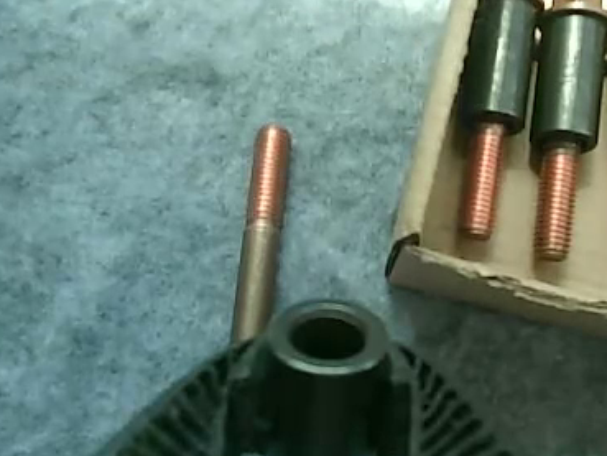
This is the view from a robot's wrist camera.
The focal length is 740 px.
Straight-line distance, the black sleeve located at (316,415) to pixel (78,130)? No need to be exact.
About 127 millimeters.
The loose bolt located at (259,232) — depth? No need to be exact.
About 192 millimeters.
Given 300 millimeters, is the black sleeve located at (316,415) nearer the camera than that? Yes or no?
Yes.
